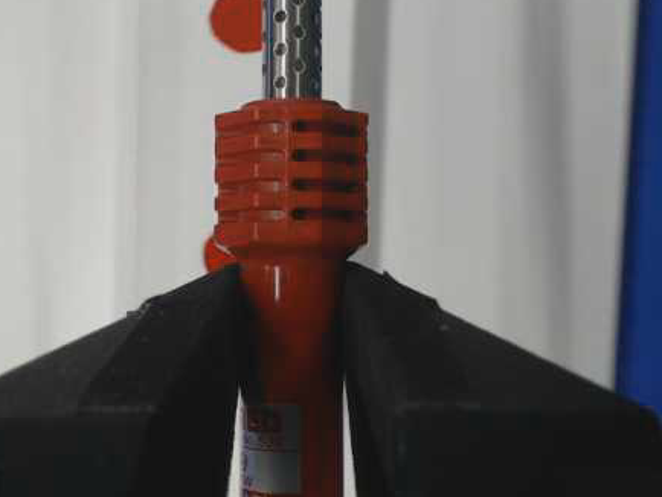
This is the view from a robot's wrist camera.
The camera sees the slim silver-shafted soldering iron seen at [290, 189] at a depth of 146 mm.
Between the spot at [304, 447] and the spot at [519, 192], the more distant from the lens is the spot at [519, 192].
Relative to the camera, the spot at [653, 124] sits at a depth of 289 mm.
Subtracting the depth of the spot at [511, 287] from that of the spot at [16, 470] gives -211 mm.
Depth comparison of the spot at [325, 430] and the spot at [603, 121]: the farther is the spot at [603, 121].
